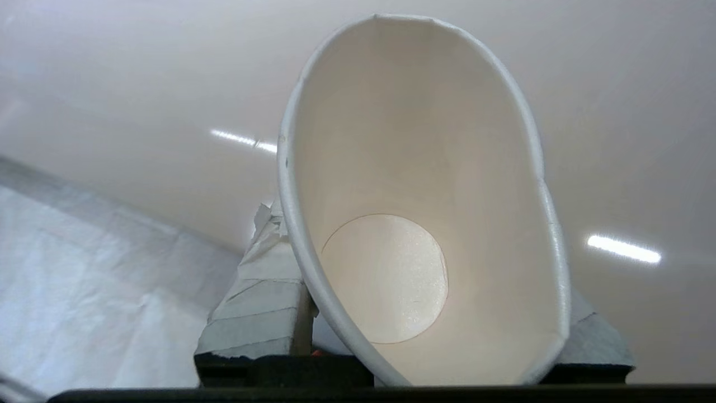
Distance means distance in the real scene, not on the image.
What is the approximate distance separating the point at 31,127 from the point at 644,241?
0.600 m

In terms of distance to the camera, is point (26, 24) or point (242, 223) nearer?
point (242, 223)

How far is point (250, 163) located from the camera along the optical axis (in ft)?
1.062

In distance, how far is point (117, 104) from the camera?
1.272ft

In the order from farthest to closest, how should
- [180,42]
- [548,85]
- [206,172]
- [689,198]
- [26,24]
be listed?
[26,24] → [180,42] → [206,172] → [548,85] → [689,198]

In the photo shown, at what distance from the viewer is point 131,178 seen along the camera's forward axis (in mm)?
354

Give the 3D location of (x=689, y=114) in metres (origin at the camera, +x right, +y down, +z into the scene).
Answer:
(0.223, -0.059, 0.245)

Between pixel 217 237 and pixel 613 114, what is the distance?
0.322m

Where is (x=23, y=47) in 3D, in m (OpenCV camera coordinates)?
(-0.428, -0.196, 0.460)

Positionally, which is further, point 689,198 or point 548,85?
point 548,85

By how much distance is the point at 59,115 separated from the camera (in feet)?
1.336

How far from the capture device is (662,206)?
0.233 meters

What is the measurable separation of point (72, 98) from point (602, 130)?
52.6cm

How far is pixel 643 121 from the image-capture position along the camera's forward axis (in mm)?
251

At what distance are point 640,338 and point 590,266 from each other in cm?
4.8

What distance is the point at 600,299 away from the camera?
229mm

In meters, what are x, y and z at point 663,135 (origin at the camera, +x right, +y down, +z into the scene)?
(0.206, -0.045, 0.245)

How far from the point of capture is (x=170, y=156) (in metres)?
0.349

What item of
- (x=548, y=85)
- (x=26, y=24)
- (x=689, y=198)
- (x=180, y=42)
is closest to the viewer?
(x=689, y=198)

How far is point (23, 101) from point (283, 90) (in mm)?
344

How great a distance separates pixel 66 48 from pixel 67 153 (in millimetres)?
148

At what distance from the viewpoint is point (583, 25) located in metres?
0.281
